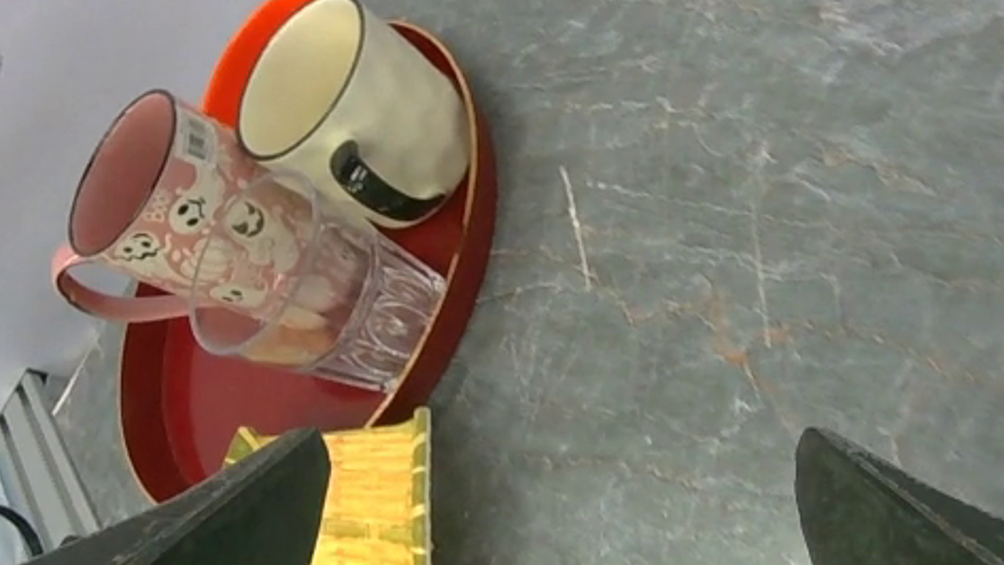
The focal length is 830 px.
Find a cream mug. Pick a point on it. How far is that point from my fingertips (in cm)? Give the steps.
Where the fingertips would meet: at (560, 451), depth ≈ 14.9 cm
Cream mug: at (347, 109), depth ≈ 35.8 cm
Ahead = object depth - fingertip depth = 35.8 - 14.9 = 20.9 cm
Right of the fingertips ≈ -9.5 cm
Down from the fingertips ≈ -11.8 cm
Straight-line distance = √(ahead² + right² + down²) = √(20.9² + (-9.5)² + (-11.8)²) = 25.8 cm
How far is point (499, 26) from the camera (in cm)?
45.8
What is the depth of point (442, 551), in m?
0.358
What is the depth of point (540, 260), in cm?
38.1
